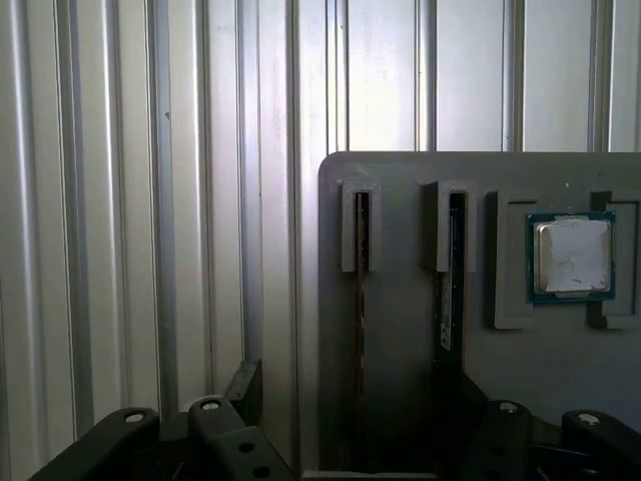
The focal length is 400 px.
I need the width of the square silver processor chip. Answer in a sentence.

Side to side, the width of the square silver processor chip is about 3.2 cm.

depth of the square silver processor chip
Answer in a sentence.

From where the picture was taken, the square silver processor chip is about 16.0 cm away.

